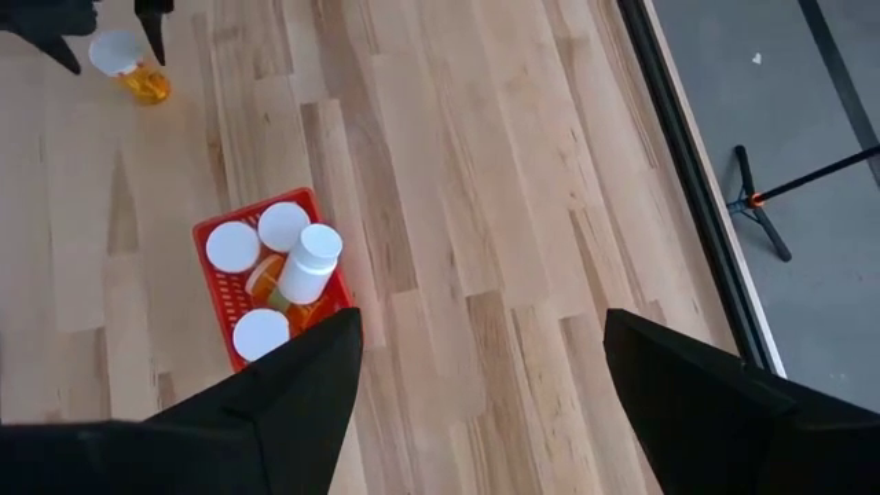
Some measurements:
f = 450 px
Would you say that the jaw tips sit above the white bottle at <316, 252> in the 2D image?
no
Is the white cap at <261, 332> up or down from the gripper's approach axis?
down
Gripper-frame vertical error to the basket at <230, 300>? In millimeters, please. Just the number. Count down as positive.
130
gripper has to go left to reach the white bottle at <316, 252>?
yes
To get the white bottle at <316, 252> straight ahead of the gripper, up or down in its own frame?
down
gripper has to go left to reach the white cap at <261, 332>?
yes
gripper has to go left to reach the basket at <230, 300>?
yes
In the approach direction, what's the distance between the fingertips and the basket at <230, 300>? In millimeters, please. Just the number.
265
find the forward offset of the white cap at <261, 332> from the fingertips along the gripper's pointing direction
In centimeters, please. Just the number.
23.1
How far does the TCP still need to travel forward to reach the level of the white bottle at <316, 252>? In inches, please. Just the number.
9.7
